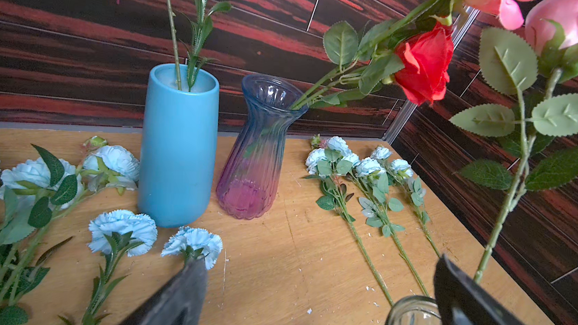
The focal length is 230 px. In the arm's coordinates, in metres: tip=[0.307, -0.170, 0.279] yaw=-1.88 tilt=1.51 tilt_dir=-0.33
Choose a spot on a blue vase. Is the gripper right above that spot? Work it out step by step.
Blue vase: pixel (179, 143)
Spot straight below the gripper: below the picture
Offset right in the picture ≈ -0.130 m
Offset up in the picture ≈ 0.178 m
Picture right, in the arm's axes = (cos(yaw), sin(yaw)) = (cos(-1.88), sin(-1.88)) = (-0.304, -0.953)
Picture up, in the arm's axes = (-sin(yaw), cos(yaw)) = (0.953, -0.304)
Move = offset right · picture right + offset up · picture up = -0.130 · (-0.304, -0.953) + 0.178 · (0.953, -0.304) = (0.209, 0.070) m
New position = tip + move = (0.307, -0.170) + (0.209, 0.070) = (0.516, -0.100) m
Length of the move = √(0.209² + 0.070²) = 0.220 m
Lined up (within 0.02 m)? 0.220 ≥ 0.02, so no
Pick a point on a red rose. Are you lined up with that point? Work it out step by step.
Red rose: pixel (425, 52)
Spot straight below the gripper: below the picture
Offset right in the picture ≈ 0.068 m
Offset up in the picture ≈ 0.150 m
Picture right, in the arm's axes = (cos(yaw), sin(yaw)) = (cos(-1.88), sin(-1.88)) = (-0.304, -0.953)
Picture up, in the arm's axes = (-sin(yaw), cos(yaw)) = (0.953, -0.304)
Move = offset right · picture right + offset up · picture up = 0.068 · (-0.304, -0.953) + 0.150 · (0.953, -0.304) = (0.122, -0.110) m
New position = tip + move = (0.307, -0.170) + (0.122, -0.110) = (0.429, -0.280) m
Length of the move = √(0.122² + (-0.110)²) = 0.164 m
Lined up (within 0.02 m)? 0.164 ≥ 0.02, so no
